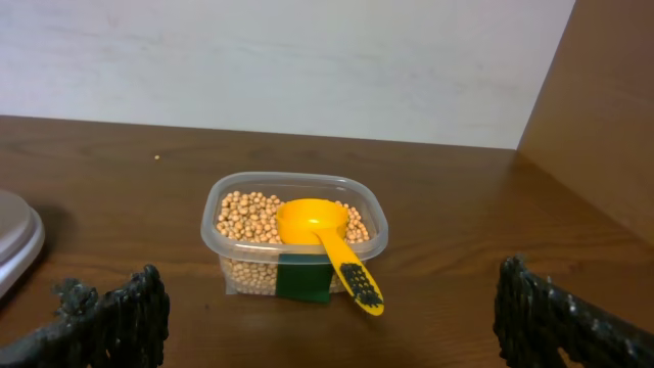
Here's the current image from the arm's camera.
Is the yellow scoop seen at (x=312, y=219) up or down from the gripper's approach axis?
Down

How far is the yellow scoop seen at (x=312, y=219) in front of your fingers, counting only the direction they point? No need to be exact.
Around 0.19 meters

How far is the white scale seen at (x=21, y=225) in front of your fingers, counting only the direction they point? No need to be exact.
Around 0.17 meters

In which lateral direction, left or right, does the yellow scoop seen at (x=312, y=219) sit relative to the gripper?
Left

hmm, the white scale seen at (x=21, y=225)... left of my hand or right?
Left

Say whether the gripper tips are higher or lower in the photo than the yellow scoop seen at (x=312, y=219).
Lower

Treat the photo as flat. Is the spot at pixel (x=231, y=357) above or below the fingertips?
Below

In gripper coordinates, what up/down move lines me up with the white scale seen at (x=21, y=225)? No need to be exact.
Down 0.08 meters

